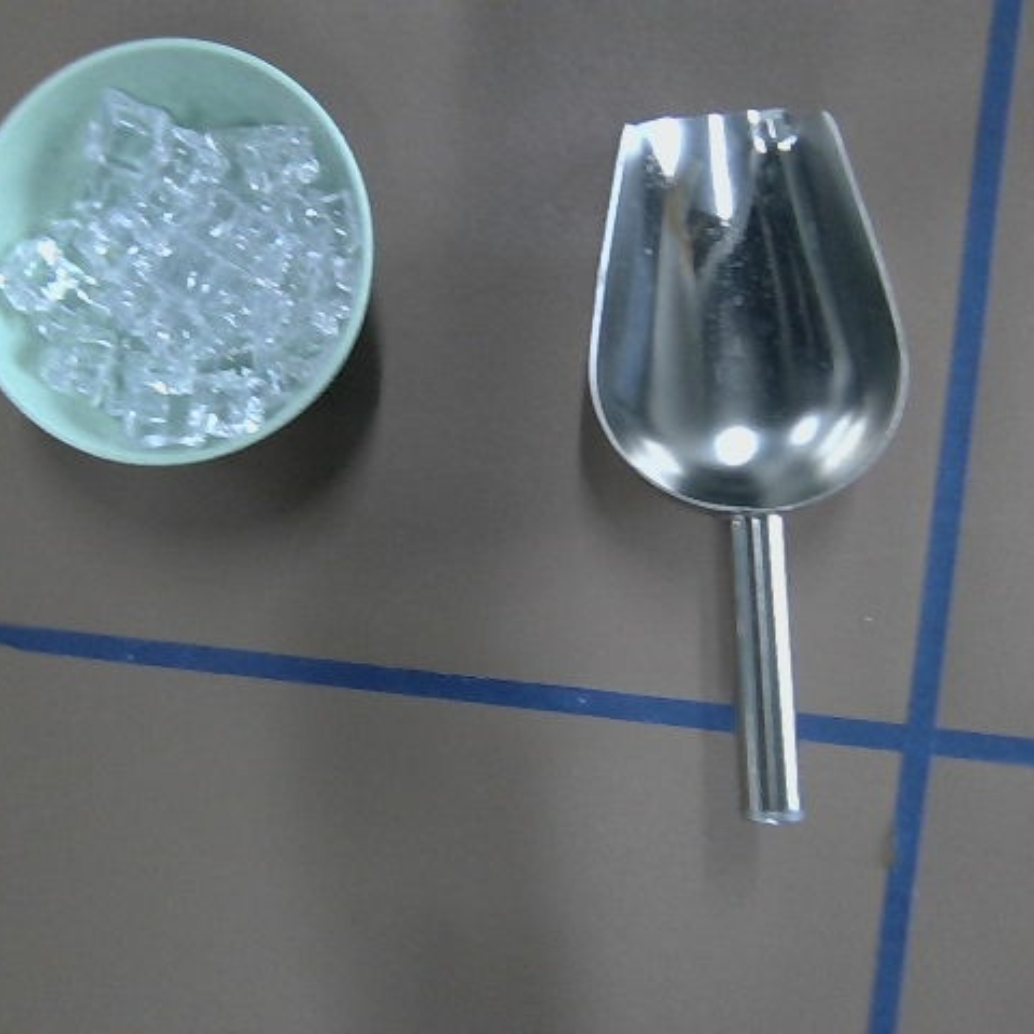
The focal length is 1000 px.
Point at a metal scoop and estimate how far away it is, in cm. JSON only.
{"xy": [744, 350], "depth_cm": 33.1}
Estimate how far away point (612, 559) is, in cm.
36.3
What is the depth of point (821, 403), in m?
0.329
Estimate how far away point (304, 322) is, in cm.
34.0
